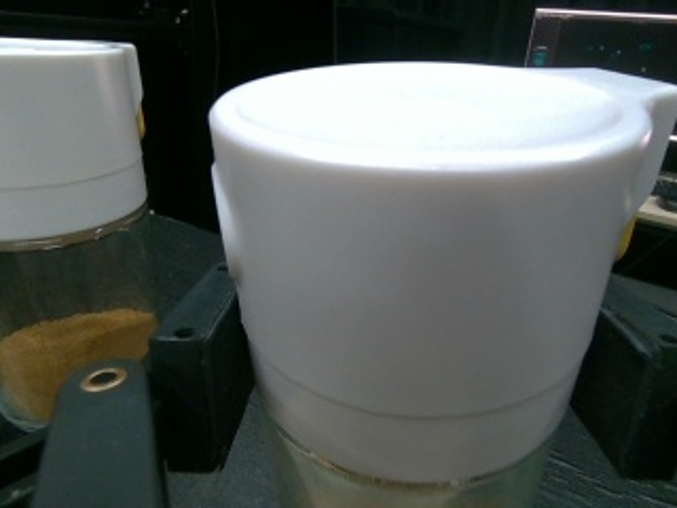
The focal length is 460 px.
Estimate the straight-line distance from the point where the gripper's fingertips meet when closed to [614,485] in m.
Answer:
0.143

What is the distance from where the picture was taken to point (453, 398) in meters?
0.060

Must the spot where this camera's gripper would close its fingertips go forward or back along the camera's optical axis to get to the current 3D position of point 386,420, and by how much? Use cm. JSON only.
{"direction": "back", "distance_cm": 4.9}

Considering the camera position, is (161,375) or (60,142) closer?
(161,375)

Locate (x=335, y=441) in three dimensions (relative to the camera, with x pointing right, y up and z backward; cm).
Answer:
(0.0, -2.8, -6.9)

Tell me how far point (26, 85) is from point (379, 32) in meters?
2.166

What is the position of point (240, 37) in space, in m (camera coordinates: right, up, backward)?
(-0.249, 0.552, -1.179)

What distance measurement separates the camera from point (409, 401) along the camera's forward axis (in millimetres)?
61

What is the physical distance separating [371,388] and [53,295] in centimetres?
13.1

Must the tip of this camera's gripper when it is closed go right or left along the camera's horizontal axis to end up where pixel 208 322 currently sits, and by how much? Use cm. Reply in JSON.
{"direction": "left", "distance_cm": 3.5}

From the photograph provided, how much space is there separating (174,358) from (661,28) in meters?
2.084

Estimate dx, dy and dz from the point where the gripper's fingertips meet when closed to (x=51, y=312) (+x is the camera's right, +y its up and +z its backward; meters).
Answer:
(-0.108, -0.010, -0.041)

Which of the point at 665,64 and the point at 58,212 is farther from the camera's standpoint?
the point at 665,64

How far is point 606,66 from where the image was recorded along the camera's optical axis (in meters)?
1.698

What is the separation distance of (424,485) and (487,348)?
0.027m

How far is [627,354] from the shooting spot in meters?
0.070

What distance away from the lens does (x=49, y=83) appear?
12.8cm

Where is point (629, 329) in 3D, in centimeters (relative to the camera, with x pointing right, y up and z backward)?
(4.7, -1.2, -7.1)

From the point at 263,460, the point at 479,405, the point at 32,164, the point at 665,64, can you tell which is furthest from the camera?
the point at 665,64

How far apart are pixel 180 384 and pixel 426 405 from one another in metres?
0.037

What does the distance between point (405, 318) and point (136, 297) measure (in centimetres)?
14.4

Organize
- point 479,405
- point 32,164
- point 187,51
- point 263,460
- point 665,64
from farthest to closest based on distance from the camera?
point 665,64
point 187,51
point 263,460
point 32,164
point 479,405

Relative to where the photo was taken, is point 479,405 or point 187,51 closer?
point 479,405

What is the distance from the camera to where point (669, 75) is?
5.251ft

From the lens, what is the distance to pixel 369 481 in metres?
0.070

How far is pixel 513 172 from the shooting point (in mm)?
46

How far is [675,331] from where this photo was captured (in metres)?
0.069
